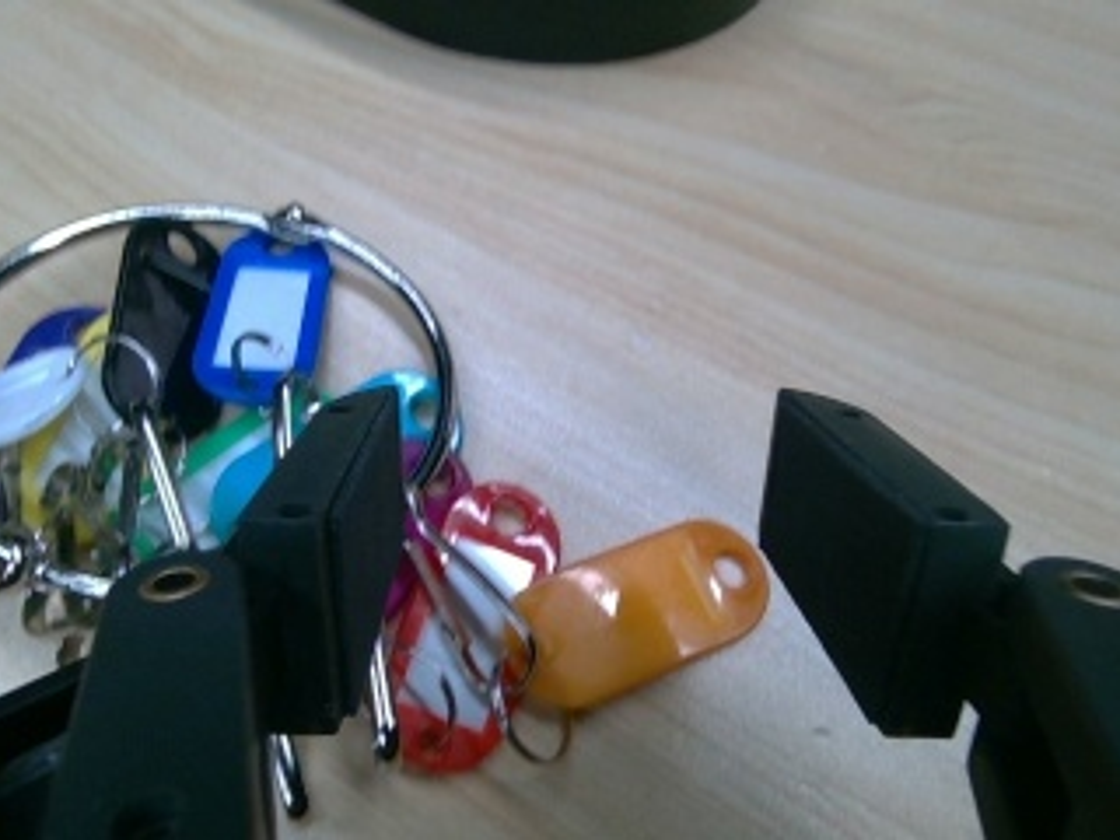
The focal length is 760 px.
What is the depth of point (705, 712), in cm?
12.4
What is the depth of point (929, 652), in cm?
7.2
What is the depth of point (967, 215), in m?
0.180
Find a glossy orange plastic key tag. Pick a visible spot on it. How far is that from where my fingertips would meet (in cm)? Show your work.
Where the fingertips would meet: at (583, 464), depth ≈ 11.2 cm
Glossy orange plastic key tag: at (656, 603), depth ≈ 12.7 cm
Forward = object depth - fingertip depth = 12.7 - 11.2 = 1.5 cm
Right of the fingertips ≈ 1.3 cm
Down from the fingertips ≈ 2.4 cm
Straight-line distance = √(forward² + right² + down²) = √(1.5² + 1.3² + 2.4²) = 3.1 cm
